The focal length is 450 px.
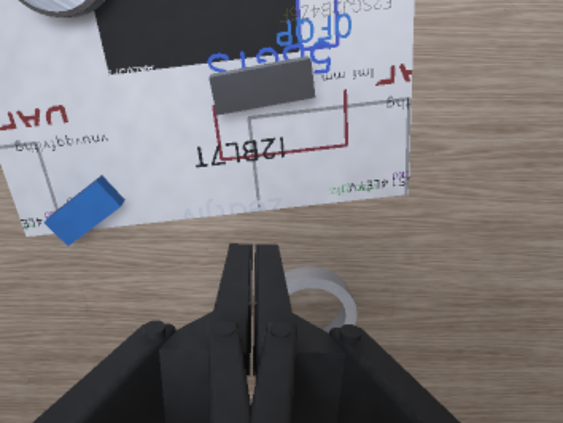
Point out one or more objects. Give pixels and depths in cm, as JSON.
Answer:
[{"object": "block", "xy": [263, 85], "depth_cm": 38.6}]

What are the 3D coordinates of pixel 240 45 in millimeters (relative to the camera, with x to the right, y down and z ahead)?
(-36, -145, 395)

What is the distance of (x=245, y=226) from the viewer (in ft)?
1.528

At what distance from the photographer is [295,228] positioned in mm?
471

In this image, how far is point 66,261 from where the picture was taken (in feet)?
1.530

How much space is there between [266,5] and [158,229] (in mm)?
236

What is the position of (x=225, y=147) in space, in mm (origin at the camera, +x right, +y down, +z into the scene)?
(-54, -61, 430)

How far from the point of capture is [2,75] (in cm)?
38.7

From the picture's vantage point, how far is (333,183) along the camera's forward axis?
0.454m

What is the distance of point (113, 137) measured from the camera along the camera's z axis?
0.418 meters

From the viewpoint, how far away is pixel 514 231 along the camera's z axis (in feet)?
1.612

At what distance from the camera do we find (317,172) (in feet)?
1.468
